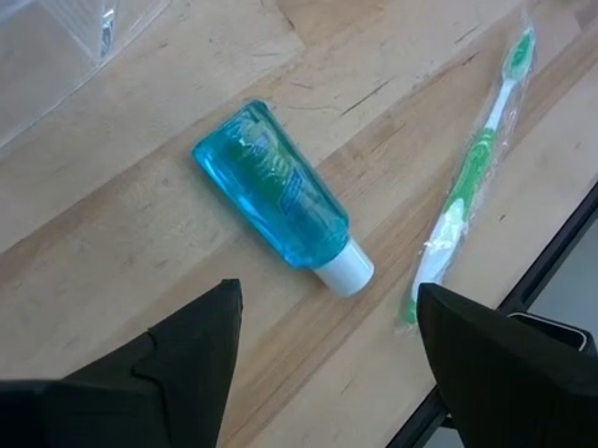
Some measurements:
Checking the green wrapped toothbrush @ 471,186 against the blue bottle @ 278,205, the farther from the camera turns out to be the green wrapped toothbrush.
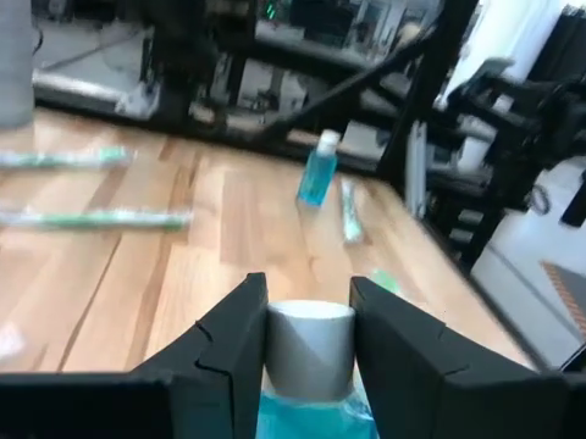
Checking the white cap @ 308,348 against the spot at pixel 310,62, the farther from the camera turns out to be the spot at pixel 310,62.
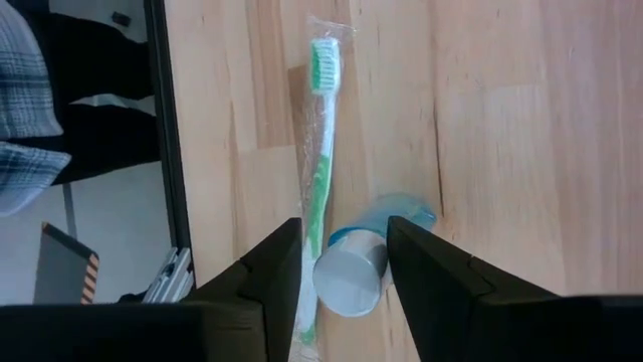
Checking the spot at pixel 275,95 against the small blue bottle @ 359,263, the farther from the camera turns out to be the spot at pixel 275,95.
